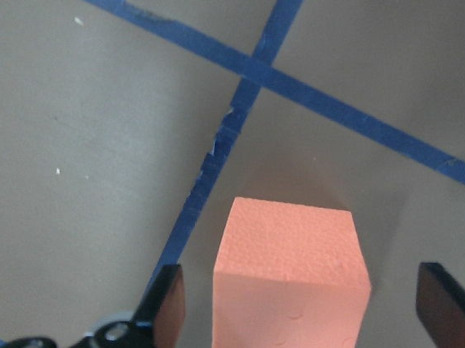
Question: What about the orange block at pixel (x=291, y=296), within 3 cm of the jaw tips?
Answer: yes

